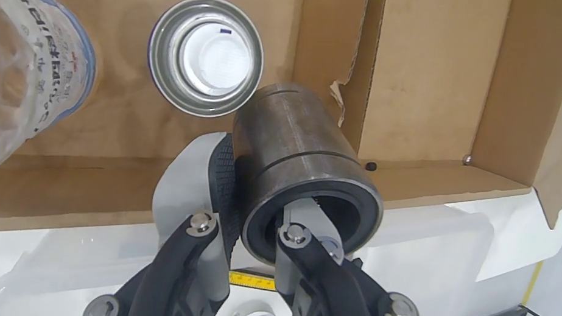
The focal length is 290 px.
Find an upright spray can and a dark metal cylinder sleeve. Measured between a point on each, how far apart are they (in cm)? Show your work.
Upright spray can: pixel (205, 55), depth ≈ 9.2 cm
Dark metal cylinder sleeve: pixel (297, 151), depth ≈ 10.9 cm
Difference in the image plane ≈ 4.4 cm
Depth difference = 10.9 - 9.2 = 1.7 cm
Total distance = √(difference in the image plane² + depth difference²) = √(4.4² + 1.7²) = 4.7 cm
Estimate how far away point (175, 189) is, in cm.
10.8
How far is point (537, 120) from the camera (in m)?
0.254
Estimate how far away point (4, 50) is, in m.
0.065
